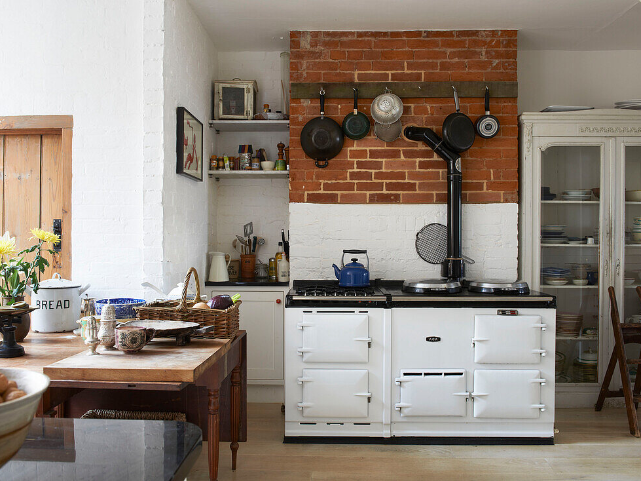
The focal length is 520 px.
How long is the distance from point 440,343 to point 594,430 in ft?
3.86

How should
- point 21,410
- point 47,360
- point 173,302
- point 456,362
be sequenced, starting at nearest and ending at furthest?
point 21,410 < point 47,360 < point 173,302 < point 456,362

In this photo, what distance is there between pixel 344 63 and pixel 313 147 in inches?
25.1

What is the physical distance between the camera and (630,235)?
12.2 feet

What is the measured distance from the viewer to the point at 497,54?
3.60 meters

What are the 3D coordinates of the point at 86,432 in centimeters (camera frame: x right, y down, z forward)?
(-52, 42, 116)

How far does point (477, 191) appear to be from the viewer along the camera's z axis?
3.59 metres

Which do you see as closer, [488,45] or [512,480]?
[512,480]

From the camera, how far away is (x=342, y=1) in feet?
10.5

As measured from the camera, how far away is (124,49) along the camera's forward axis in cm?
310

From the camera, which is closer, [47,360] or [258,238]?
[47,360]

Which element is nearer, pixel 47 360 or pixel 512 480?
pixel 47 360

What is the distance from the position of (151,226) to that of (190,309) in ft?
2.65

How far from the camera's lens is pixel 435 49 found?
361 cm

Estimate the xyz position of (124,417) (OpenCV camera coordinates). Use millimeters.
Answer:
(-818, 735, 2170)

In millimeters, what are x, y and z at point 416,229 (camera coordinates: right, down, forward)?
(671, -75, 3626)

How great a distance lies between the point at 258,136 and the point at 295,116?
0.58 metres

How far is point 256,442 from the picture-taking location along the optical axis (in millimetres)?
3071

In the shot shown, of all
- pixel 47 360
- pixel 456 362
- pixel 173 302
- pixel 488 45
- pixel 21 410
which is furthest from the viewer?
pixel 488 45

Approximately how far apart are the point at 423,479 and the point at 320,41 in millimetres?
2817

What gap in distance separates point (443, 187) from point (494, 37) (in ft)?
3.60

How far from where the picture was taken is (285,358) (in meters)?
3.11

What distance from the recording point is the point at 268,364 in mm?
3735
